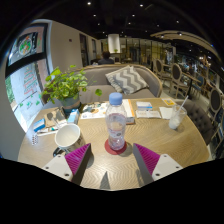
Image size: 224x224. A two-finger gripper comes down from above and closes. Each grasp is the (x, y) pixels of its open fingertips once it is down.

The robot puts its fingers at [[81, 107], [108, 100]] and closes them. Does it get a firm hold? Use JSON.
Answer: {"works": false, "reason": "misses"}

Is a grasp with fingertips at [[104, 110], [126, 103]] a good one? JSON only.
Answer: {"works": true}

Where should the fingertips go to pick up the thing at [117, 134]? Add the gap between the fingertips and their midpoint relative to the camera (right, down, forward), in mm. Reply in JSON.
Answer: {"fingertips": [[104, 108], [127, 107]], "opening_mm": 58, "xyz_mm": [8, -8, 212]}

